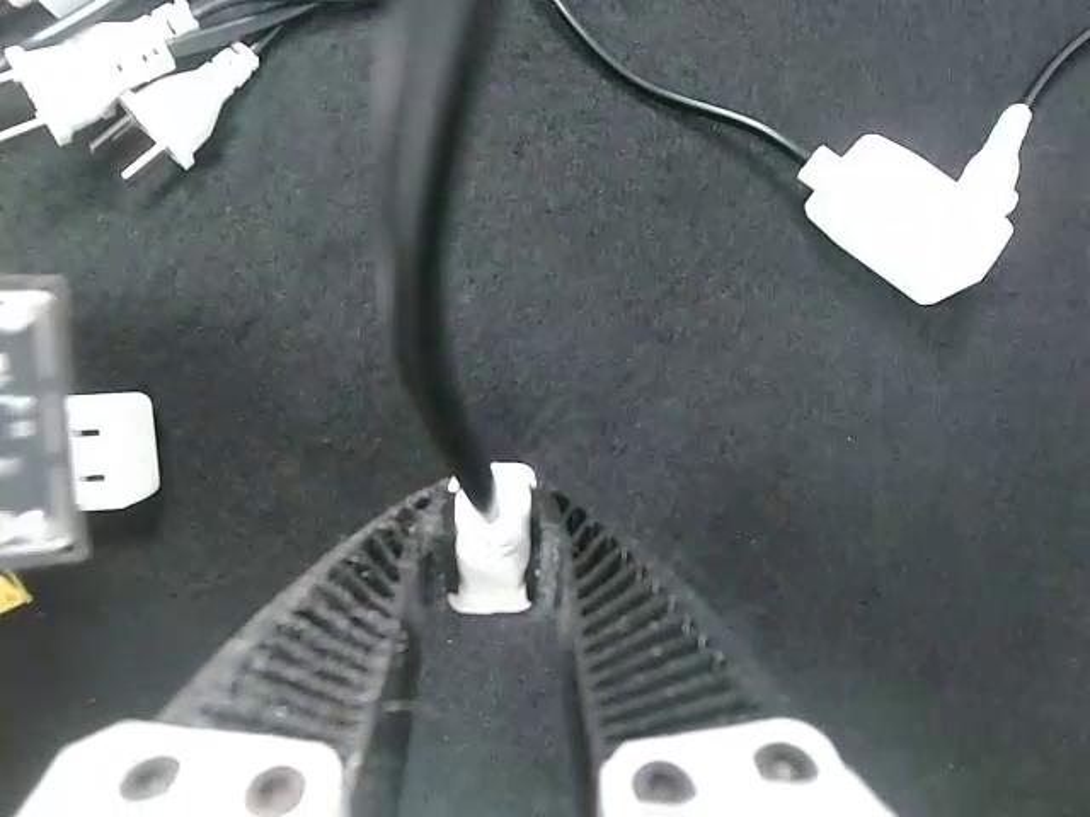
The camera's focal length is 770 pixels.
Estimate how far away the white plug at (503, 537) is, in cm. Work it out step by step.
Actual span ≈ 1.2 cm
Endpoints: (457, 537), (530, 537)
Span in the image = 530 − 457 = 73 px
Depth = focal length × actual span / span in the image = 770 × 1.2 / 73 = 12.7 cm
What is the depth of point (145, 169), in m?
0.228
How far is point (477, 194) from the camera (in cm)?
23.2
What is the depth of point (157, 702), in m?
0.216
